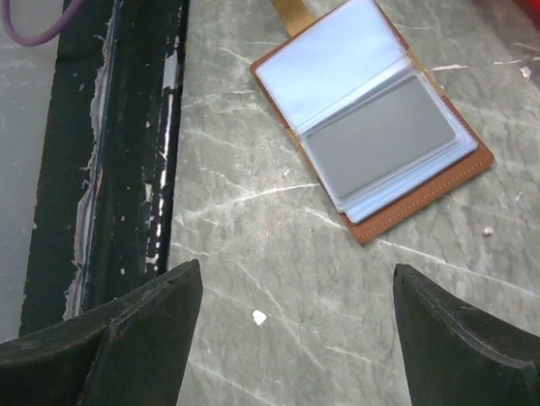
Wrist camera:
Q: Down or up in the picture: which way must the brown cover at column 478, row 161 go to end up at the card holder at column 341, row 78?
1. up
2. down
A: 1.
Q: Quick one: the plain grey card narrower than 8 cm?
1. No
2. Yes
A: 2.
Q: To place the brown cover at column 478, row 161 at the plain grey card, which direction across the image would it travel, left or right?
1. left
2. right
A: 1.
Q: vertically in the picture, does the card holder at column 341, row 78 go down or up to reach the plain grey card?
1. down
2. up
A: 1.
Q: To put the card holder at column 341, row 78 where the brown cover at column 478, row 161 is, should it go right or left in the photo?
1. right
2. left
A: 1.
